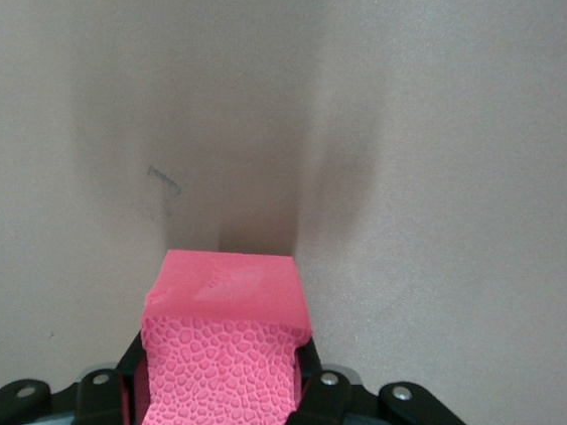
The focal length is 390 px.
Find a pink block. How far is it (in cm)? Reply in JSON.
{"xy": [225, 318], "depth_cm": 13.3}
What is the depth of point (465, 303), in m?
0.185
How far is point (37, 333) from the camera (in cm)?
23.0
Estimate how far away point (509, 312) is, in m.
0.182
